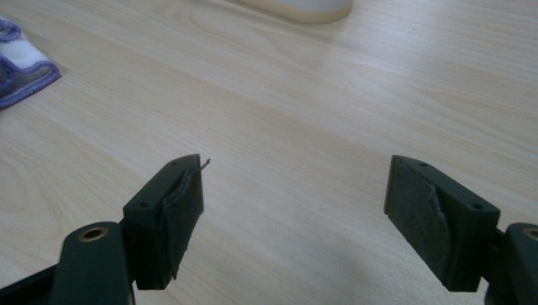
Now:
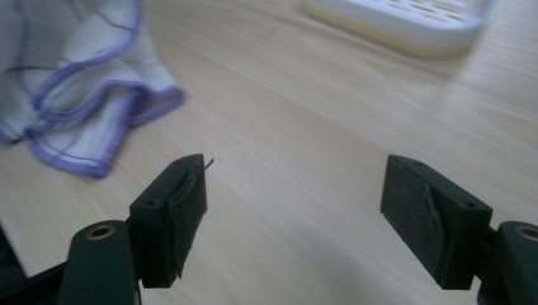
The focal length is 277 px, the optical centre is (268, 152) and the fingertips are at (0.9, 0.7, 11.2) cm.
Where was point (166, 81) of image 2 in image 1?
[33, 57]
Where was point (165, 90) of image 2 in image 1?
[34, 66]
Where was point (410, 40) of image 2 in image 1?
[292, 6]
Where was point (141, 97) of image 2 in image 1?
[4, 75]
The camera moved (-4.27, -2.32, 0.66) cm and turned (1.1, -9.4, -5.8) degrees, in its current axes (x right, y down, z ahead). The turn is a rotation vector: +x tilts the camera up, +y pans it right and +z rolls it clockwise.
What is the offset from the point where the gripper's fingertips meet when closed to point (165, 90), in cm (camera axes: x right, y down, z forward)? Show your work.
Match in image 1: (34, 66)
Lens distortion: small
Without the rotation = (34, 66) rotated by (-1.1, 9.4, 5.8) degrees = (112, 62)
Parallax in x = 112 - 165 = -53 px
Pixels from centre = 112 - 268 = -156 px
Depth = (focal length * move right - pixels from centre * move ahead) / parallax = (277 * (-4.27) - (-156) * 0.66) / (-53) = (-1182.79 - (-102.96)) / (-53) = -1079.83 / (-53) = 20.4 cm
Right of the camera = (x - centre x) * depth / focal length = (165 - 268) * 20.4 / 277 = -7.6 cm
Down from the camera = (y - centre y) * depth / focal length = (90 - 152) * 20.4 / 277 = -4.6 cm
From the fingertips = (right, down, depth) - fingertips = (-7.6, -4.6, 20.4) - (0.9, 0.7, 11.2) = (-8.5, -5.3, 9.2) cm
Would closing now pinch that exact spot? no
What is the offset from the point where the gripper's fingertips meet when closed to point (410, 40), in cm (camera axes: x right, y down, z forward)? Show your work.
Match in image 1: (292, 6)
Lens distortion: small
Without the rotation = (292, 6) rotated by (-1.1, 9.4, 5.8) degrees = (353, 14)
Parallax in x = 353 - 410 = -57 px
Pixels from centre = 353 - 268 = 85 px
Depth = (focal length * move right - pixels from centre * move ahead) / parallax = (277 * (-4.27) - 85 * 0.66) / (-57) = (-1182.79 - 56.1) / (-57) = -1238.89 / (-57) = 21.7 cm
Right of the camera ≈ 11.2 cm
Down from the camera ≈ -8.9 cm
From the fingertips = (right, down, depth) - fingertips = (11.2, -8.9, 21.7) - (0.9, 0.7, 11.2) = (10.3, -9.6, 10.5) cm
Would closing now pinch that exact spot? no
